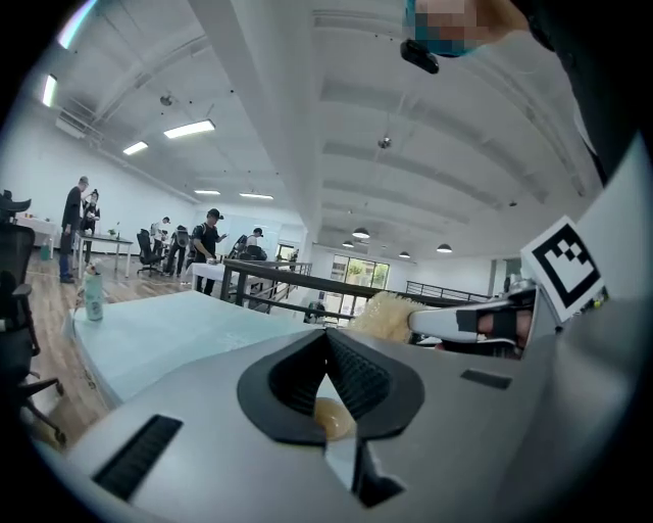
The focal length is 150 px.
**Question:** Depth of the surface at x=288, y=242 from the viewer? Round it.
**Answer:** 17 feet

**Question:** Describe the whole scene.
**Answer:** The photo shows a large, bright room with a white ceiling, a wood-look floor and several people standing around tables on the left. In the foreground, a gripper with black fingers is near a pale-covered table with a bottle on it. At the right are a fluffy beige object, another device and a black-and-white square marker.

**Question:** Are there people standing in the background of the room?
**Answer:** Yes, several people.

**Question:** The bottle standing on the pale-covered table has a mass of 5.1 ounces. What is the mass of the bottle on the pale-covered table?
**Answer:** 5.1 ounces

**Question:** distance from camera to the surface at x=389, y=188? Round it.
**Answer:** 13 feet

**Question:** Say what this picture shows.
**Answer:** A wide-angle view from a gripper with black ridged fingers in a large white room, with tables, people and a second gripper device nearby.

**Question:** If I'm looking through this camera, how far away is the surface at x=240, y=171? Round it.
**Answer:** 13 feet

